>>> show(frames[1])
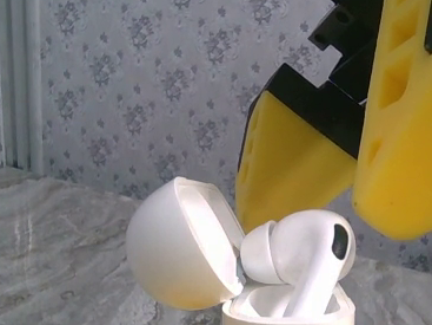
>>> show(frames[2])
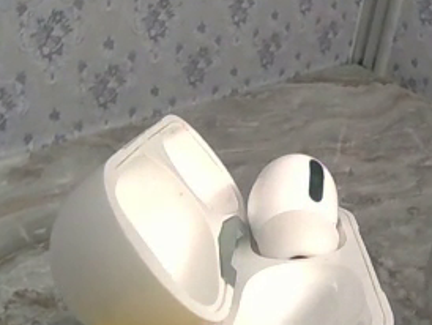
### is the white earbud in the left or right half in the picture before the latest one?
Right.

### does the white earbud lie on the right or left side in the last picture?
Right.

